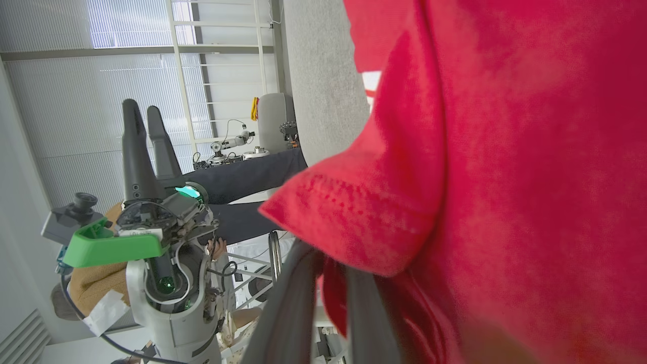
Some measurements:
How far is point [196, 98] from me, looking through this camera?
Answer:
226.2cm.
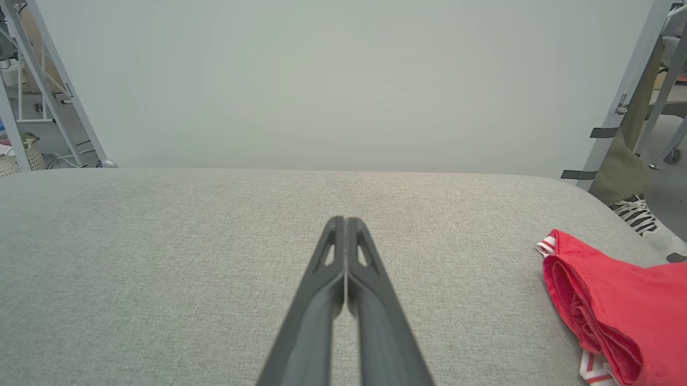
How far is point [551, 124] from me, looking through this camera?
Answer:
59.7cm.
